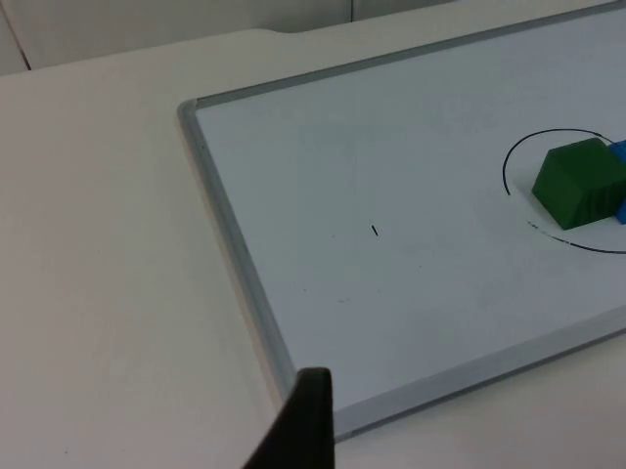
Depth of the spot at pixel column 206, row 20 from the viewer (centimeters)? 71.9
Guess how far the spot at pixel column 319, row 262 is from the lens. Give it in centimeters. 48.6
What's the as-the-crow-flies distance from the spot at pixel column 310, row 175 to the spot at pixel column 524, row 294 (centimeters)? 21.5
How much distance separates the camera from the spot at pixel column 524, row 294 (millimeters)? 462
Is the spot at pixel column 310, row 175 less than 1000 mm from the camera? Yes.
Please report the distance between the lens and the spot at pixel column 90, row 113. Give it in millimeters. 623
